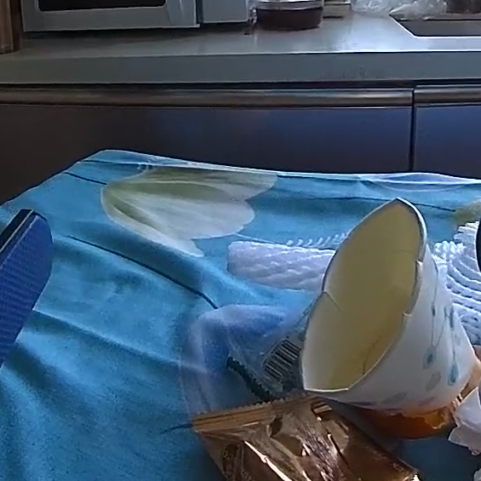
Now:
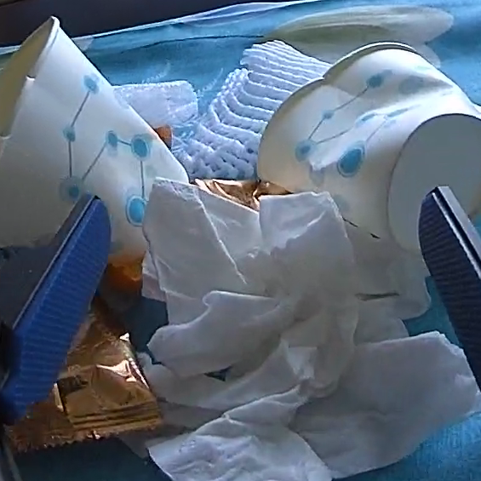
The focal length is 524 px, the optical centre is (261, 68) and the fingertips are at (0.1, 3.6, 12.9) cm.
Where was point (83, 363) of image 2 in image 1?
out of view
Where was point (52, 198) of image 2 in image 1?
[417, 366]
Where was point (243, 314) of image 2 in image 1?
out of view
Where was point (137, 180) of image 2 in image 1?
[452, 348]
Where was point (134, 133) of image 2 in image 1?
[456, 308]
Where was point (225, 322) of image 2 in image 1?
out of view
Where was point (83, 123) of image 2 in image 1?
[437, 299]
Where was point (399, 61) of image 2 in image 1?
out of view
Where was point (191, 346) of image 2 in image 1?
out of view
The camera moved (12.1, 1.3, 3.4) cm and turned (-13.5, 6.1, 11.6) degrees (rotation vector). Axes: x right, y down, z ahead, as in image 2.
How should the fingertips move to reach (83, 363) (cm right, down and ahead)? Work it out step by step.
Match in image 1: out of view, so can't triangulate
Estimated depth: about 14.9 cm
Right of the camera: about -6.0 cm
Down from the camera: about 10.0 cm
Offset = (right, down, depth) - fingertips = (-6.0, 10.0, 14.9) - (0.1, 3.6, 12.9) = (-6.1, 6.4, 2.0) cm
Would closing now pinch that exact spot? no
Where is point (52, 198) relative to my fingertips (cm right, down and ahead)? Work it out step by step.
Match in image 1: (417, 366)
Lens distortion: too large to triangulate
Estimated depth: about 15.2 cm
Right of the camera: about -6.6 cm
Down from the camera: about 4.1 cm
Offset = (right, down, depth) - fingertips = (-6.6, 4.1, 15.2) - (0.1, 3.6, 12.9) = (-6.7, 0.5, 2.3) cm
Would closing now pinch that exact spot? no
